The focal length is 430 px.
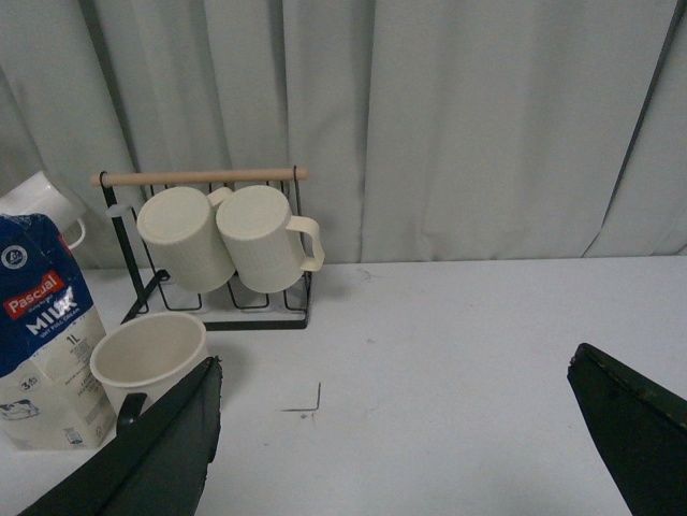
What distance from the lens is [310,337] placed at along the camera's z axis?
0.507 meters

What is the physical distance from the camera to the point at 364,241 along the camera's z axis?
616 mm

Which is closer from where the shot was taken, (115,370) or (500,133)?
(115,370)

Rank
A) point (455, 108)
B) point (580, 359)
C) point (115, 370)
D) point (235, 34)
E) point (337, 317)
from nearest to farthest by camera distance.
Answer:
point (580, 359) → point (115, 370) → point (235, 34) → point (455, 108) → point (337, 317)

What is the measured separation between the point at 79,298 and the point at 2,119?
30.2 cm

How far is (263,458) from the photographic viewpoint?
1.208 ft

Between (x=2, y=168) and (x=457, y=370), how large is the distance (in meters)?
0.599

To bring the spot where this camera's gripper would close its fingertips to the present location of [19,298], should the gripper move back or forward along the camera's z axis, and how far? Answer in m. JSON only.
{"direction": "forward", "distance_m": 0.201}

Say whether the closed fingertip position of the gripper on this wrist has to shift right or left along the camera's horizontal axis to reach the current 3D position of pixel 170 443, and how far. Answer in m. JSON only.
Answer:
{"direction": "left", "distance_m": 0.038}

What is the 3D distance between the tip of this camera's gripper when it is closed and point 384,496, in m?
0.289

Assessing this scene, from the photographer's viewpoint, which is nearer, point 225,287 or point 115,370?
point 115,370

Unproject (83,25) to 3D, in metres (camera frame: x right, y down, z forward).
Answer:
(-0.270, -0.246, 0.438)

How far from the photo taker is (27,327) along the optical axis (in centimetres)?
31.0

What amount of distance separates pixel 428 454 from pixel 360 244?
321 millimetres

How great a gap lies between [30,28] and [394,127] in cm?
39.2

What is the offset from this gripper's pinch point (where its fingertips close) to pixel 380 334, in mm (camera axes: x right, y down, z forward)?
(36, 63, 409)

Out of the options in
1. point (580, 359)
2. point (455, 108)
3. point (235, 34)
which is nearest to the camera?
point (580, 359)

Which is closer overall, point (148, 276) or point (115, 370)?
point (115, 370)

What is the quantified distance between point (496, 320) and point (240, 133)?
38.2cm

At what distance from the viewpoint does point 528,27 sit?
1.465ft

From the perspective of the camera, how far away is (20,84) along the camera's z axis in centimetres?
46.4

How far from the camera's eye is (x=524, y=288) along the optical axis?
589 millimetres

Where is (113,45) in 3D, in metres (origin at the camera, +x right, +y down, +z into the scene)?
(-0.249, -0.235, 0.457)

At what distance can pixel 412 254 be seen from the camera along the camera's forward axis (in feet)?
2.096

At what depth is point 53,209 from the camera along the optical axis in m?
0.481

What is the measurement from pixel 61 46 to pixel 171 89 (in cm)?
11.4

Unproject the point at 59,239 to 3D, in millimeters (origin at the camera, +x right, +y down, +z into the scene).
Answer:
(-219, -19, 326)
